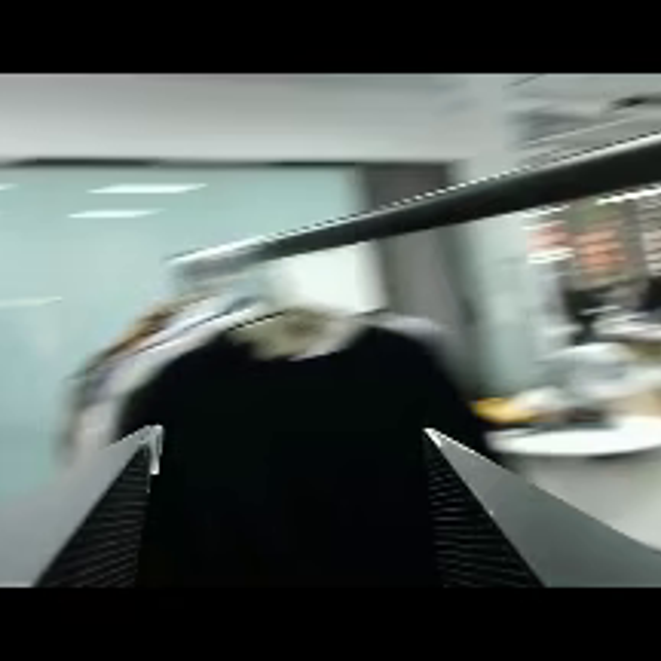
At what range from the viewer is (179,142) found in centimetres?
349.7

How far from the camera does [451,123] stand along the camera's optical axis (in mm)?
4478

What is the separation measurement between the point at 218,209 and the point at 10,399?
4.747 feet

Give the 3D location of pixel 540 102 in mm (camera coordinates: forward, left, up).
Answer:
(4529, -1289, 1406)

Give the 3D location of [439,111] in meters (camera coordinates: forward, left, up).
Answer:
(4.442, -0.662, 1.340)

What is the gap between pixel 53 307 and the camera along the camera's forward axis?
3057 millimetres

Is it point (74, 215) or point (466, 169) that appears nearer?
point (74, 215)

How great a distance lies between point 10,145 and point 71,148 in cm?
26.5

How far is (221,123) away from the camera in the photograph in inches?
143.17

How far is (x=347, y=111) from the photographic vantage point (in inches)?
161.95

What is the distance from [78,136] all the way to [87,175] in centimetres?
17.7

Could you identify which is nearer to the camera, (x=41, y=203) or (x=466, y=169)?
(x=41, y=203)

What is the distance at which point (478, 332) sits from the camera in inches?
169.10

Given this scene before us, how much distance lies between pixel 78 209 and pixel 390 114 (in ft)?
6.546

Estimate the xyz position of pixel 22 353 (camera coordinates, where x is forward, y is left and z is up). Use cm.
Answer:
(294.6, 132.4, -9.7)

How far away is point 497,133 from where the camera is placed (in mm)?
4522

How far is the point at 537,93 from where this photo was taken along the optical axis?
4.537 metres

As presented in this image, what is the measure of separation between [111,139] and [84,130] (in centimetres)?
13.3

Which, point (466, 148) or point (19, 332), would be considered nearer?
point (19, 332)

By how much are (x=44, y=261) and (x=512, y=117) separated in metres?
2.985

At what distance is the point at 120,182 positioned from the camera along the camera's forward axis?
3.349 m
